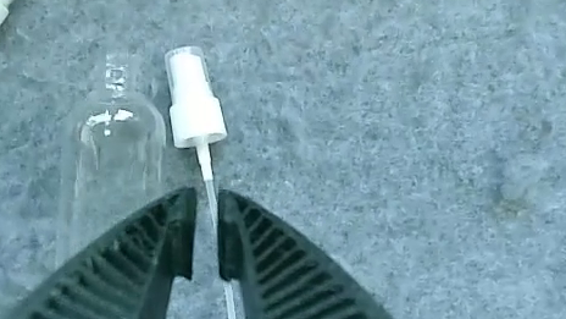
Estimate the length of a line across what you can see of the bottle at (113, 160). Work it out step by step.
Physical size ≈ 4.4 cm
Edges: (63, 157), (161, 164)
Size in pixels = √((161 - 63)² + (164 - 157)²) = 98 px
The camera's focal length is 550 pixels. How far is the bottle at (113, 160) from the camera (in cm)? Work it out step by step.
Depth = focal length · physical size / size in pixels = 550 · 4.4 / 98 = 24.7 cm
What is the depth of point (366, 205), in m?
0.24
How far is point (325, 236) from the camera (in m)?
0.24
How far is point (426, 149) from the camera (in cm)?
24.7
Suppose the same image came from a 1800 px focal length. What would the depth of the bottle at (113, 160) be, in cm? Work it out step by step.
Depth = focal length · physical size / size in pixels = 1800 · 4.4 / 98 = 80.8 cm
